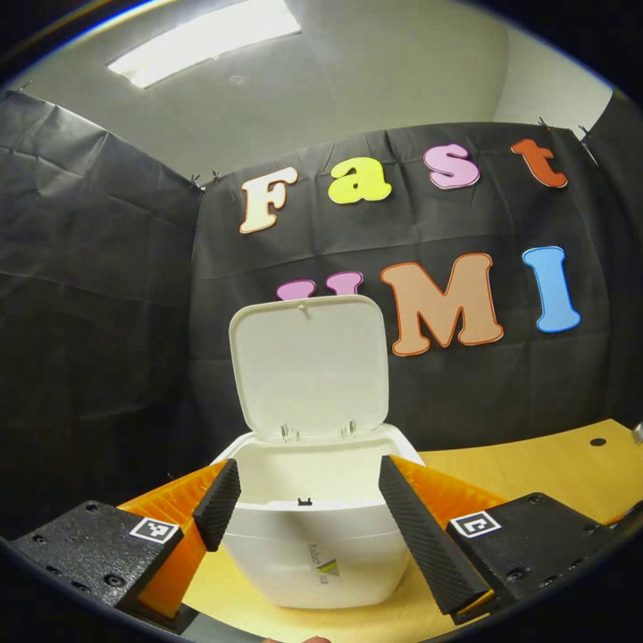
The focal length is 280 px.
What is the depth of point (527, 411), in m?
0.630
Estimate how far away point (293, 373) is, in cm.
34.5
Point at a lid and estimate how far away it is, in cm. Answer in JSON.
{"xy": [309, 342], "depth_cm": 33.8}
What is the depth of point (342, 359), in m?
0.334
